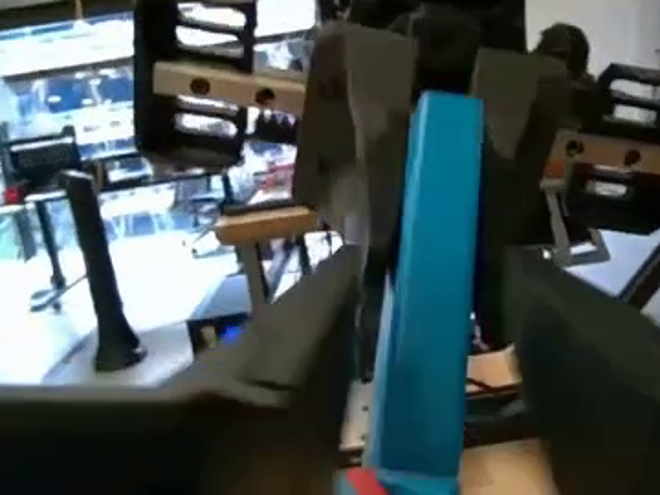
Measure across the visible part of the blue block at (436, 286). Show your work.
True span ≈ 1.4 cm
Edge pixels: (396, 282), (471, 290)
Apparent span = √((471 - 396)² + (290 - 282)²) = 75 px
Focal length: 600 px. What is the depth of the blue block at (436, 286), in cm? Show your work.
Depth = focal length × true span / apparent span = 600 × 1.4 / 75 = 11.2 cm
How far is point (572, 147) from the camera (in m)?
0.199
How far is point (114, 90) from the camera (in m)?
4.148
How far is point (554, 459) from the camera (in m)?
0.084
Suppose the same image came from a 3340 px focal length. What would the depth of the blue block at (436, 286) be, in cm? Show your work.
Depth = focal length × true span / apparent span = 3340 × 1.4 / 75 = 62.3 cm
